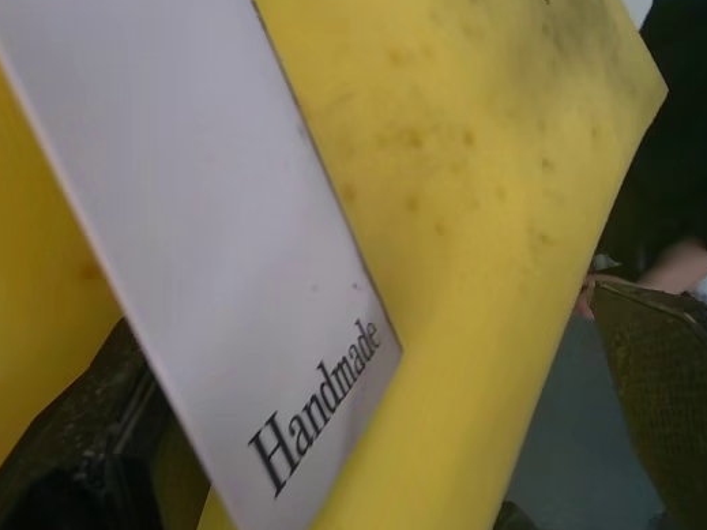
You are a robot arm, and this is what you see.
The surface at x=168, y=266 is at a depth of 0.064 m.
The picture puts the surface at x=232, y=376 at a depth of 0.068 m.
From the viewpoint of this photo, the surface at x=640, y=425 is 0.083 m away.
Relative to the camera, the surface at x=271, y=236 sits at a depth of 0.084 m.
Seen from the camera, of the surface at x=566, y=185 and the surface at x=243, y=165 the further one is the surface at x=566, y=185.
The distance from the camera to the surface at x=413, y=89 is 0.156 m.
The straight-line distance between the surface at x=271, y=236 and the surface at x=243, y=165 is 0.012 m.
